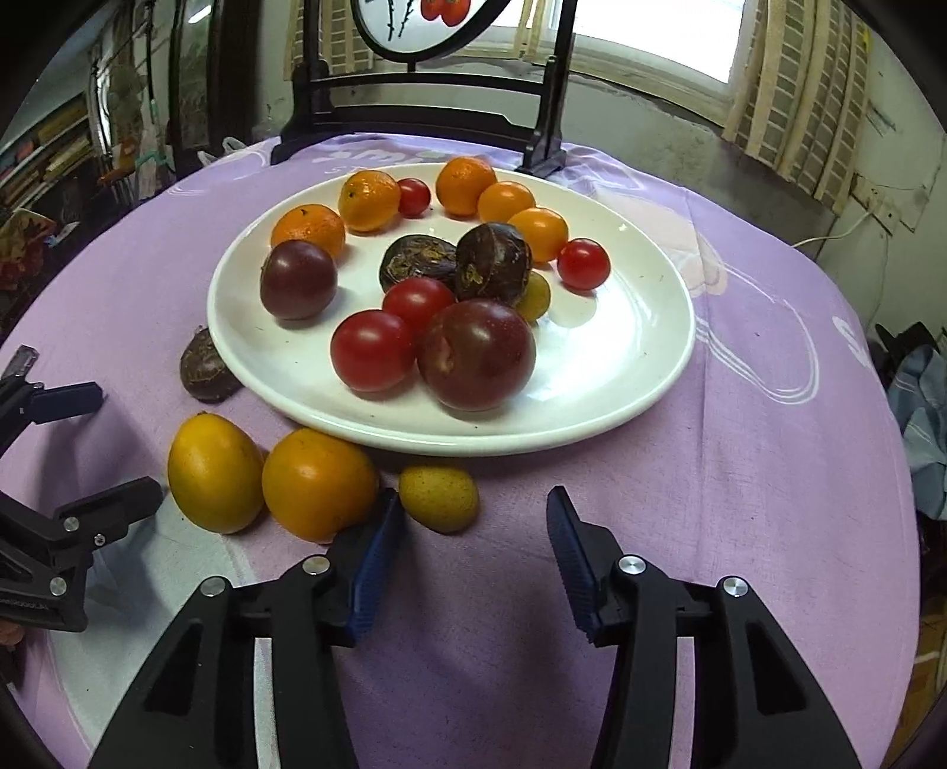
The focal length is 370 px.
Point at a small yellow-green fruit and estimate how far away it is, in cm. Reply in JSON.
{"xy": [437, 496], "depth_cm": 11.1}
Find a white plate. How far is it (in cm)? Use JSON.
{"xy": [651, 385], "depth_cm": 12.3}
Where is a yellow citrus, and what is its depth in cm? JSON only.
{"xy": [212, 474], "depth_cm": 9.0}
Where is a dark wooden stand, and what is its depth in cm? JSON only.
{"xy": [427, 117], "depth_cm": 32.4}
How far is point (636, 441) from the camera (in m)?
0.148
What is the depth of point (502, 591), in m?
0.109
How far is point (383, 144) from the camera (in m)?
0.357
